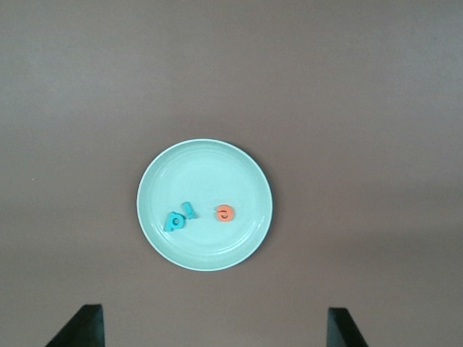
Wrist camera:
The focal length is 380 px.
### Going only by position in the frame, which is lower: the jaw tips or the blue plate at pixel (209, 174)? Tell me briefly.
The jaw tips are lower in the frame.

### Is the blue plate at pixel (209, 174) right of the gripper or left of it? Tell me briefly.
From the hand's current position, the blue plate at pixel (209, 174) is to the left.

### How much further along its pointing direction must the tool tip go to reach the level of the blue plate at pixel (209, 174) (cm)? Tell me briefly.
The axial distance from the jaws to the blue plate at pixel (209, 174) is 41.2cm.

